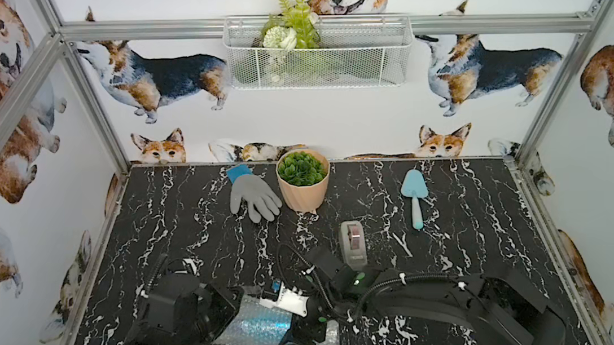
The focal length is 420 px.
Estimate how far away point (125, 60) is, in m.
1.02
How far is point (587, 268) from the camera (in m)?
1.03
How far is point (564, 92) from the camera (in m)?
1.07
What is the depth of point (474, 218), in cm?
110.8
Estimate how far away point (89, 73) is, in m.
1.04
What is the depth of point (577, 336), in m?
0.91
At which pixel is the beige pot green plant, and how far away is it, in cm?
(303, 177), 104.7 cm
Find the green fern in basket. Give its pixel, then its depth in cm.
(294, 26), 83.8 cm
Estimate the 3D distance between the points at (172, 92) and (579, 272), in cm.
113.1
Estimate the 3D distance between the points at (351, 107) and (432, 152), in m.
0.30
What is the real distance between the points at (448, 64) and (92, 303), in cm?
103.0
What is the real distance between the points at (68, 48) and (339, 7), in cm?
62.0
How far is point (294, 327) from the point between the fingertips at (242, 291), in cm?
11.6
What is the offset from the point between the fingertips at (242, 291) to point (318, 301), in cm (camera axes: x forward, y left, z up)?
-1.5, -13.9, -1.5
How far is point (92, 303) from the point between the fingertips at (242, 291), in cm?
42.0
